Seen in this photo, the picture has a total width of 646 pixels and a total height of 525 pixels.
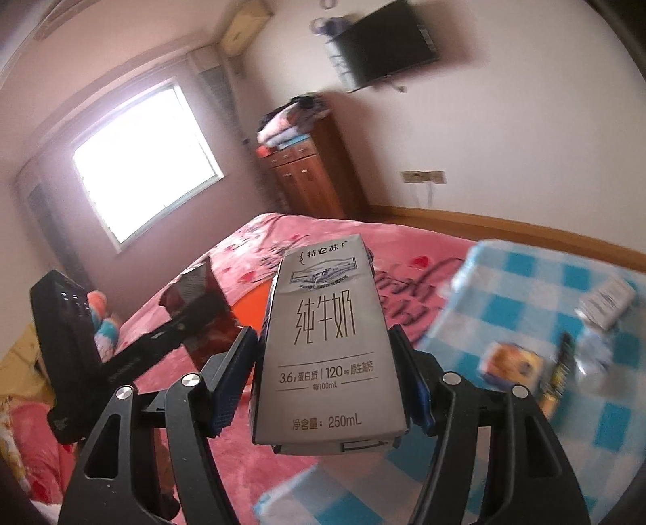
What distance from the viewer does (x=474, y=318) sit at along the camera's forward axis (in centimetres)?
30.5

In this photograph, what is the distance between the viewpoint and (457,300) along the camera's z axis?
0.343m

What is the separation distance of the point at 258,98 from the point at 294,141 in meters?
1.080

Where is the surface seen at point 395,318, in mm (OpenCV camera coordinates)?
(149, 108, 513)

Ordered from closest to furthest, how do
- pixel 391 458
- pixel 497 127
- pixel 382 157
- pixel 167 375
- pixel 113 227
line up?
pixel 391 458 < pixel 167 375 < pixel 497 127 < pixel 382 157 < pixel 113 227

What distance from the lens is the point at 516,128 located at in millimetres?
820

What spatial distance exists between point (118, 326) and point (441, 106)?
255.0cm

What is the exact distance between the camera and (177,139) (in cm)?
210.4

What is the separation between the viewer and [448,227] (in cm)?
154.9

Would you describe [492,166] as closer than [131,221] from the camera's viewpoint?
Yes

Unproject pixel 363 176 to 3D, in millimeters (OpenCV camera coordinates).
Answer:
(322, -772, 1990)

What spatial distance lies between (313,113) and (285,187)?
998mm

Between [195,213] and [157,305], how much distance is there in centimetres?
140.9

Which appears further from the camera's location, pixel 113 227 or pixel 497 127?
pixel 113 227

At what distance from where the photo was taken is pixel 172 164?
7.046 ft

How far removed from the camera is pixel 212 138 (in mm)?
2221

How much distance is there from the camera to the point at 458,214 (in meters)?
1.491
